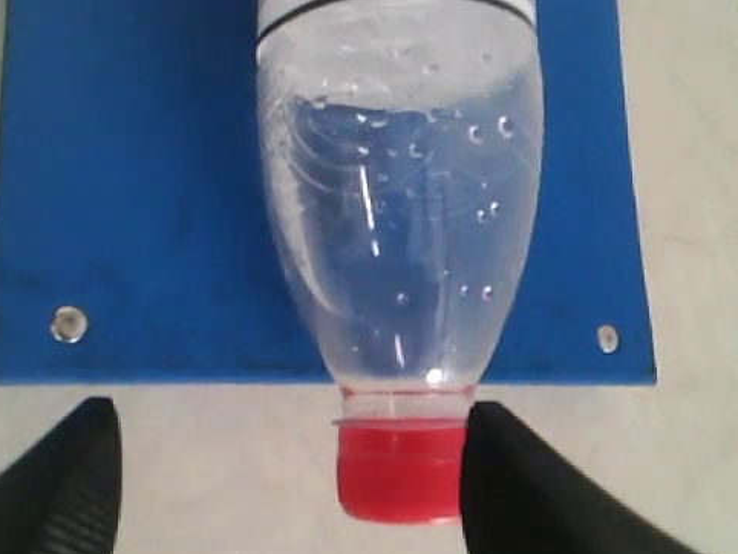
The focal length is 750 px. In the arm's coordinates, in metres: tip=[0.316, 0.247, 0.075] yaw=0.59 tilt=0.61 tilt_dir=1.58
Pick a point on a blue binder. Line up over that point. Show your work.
Blue binder: at (127, 161)
Where the gripper would land: (182, 412)
Offset right in the picture ≈ -0.019 m
Offset up in the picture ≈ 0.061 m
Picture right, in the arm's axes = (cos(yaw), sin(yaw)) = (cos(0.59), sin(0.59)) = (0.831, 0.556)
Picture up, in the arm's axes = (-sin(yaw), cos(yaw)) = (-0.556, 0.831)
Move = offset right × picture right + offset up × picture up = -0.019 × (0.831, 0.556) + 0.061 × (-0.556, 0.831) = (-0.050, 0.040) m
Target = tip + move = (0.316, 0.247) + (-0.050, 0.040) = (0.266, 0.287) m
Distance to move = √((-0.050)² + 0.040²) = 0.064 m
Lined up before the move (within 0.02 m)? 0.064 ≥ 0.02, so no
